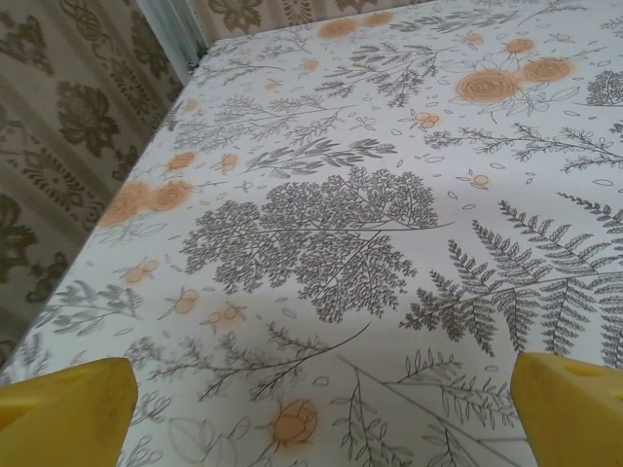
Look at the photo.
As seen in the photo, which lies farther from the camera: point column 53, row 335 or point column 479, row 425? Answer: point column 53, row 335
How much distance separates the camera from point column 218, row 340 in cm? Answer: 19.5cm
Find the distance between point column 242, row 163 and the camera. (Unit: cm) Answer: 28.1cm
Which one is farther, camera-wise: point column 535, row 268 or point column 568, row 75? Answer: point column 568, row 75
